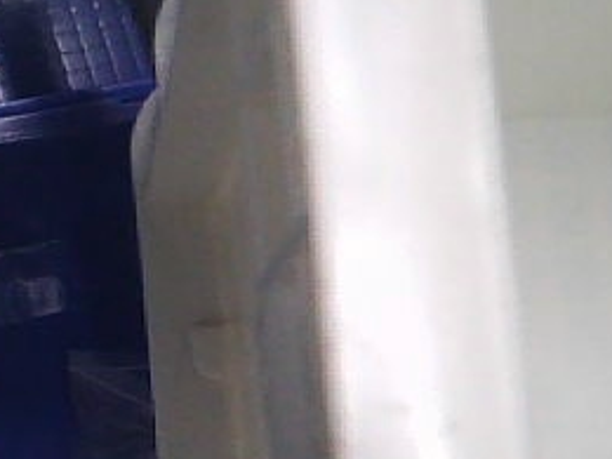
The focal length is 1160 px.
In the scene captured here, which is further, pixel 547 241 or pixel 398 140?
pixel 547 241

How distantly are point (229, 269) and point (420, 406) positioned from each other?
0.19 metres

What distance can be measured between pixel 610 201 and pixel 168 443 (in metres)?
0.14

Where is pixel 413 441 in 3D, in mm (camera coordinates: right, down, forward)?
(9, 17, 93)

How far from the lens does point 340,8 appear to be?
104 millimetres

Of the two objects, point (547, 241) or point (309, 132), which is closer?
point (309, 132)

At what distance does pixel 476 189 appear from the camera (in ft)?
0.33

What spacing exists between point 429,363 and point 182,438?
0.18m

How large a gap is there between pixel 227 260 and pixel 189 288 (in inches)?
0.47

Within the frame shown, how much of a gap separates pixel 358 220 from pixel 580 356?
225mm

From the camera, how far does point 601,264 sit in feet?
1.03

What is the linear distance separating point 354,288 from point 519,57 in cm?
20.0

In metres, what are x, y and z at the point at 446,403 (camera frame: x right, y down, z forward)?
(0.011, 0.014, 0.094)

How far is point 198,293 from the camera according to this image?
28.5 cm

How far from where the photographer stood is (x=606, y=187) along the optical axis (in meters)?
0.32

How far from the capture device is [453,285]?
0.10 meters

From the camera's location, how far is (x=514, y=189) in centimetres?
31.9

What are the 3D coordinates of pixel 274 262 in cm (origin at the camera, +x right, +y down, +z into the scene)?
(-0.3, 0.3, 11.7)

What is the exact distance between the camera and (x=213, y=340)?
0.28 meters

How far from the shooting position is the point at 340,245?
9.7 cm
